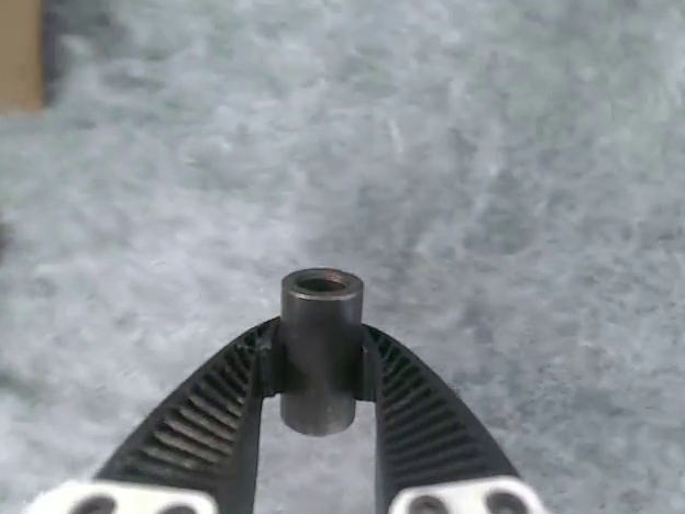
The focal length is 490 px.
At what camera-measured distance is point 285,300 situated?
11.7 cm

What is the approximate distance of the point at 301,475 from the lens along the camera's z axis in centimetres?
15.5

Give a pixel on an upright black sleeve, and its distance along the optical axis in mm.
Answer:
(321, 306), 112 mm

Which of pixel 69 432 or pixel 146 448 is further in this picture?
pixel 69 432

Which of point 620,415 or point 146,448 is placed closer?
point 146,448

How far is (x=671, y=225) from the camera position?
0.143 m

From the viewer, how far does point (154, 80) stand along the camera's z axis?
5.49 inches

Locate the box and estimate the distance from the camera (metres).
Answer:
(14, 49), 0.121 metres

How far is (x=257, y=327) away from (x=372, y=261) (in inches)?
1.63

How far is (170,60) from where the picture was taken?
0.455 feet

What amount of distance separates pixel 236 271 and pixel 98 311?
0.042 m

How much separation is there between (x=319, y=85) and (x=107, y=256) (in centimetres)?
7.9

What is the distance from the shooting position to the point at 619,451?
0.154 m

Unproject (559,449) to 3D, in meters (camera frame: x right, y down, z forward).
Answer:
(0.067, 0.060, 0.153)

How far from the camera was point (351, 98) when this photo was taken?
140mm

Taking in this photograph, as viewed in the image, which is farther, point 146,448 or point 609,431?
point 609,431

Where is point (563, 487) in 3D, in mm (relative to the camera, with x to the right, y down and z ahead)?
(70, 73, 155)

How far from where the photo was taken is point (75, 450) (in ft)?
0.504

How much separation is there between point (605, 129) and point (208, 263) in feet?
0.394
